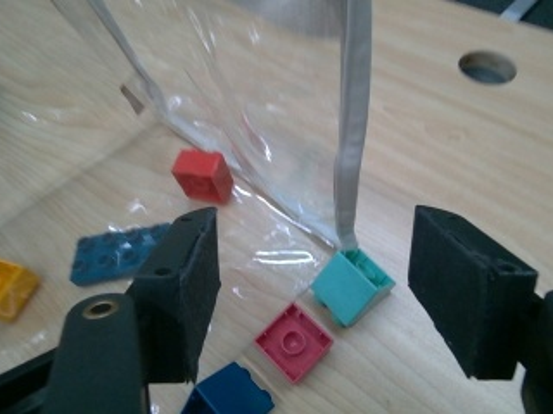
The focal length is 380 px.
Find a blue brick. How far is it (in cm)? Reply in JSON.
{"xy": [111, 254], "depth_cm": 23.9}
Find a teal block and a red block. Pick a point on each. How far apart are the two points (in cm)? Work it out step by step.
Teal block: pixel (353, 283), depth ≈ 20.5 cm
Red block: pixel (201, 169), depth ≈ 24.5 cm
Offset across the image ≈ 11.3 cm
Depth offset = 24.5 − 20.5 = 4.0 cm
Straight-line distance = √(offset across the image² + depth offset²) = √(11.3² + 4.0²) = 12.0 cm
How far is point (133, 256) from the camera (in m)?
0.234
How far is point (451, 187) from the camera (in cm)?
26.7
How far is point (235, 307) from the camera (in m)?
0.228
